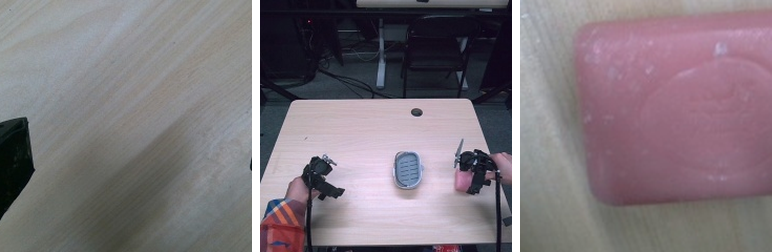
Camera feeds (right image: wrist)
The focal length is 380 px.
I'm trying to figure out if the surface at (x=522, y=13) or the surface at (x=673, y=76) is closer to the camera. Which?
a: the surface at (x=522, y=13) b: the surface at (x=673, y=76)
b
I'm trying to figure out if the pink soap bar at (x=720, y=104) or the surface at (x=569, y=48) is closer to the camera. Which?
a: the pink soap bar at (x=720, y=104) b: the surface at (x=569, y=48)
a
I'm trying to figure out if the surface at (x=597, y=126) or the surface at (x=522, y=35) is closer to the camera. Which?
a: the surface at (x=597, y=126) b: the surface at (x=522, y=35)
a
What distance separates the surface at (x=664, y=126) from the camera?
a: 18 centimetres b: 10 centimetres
b
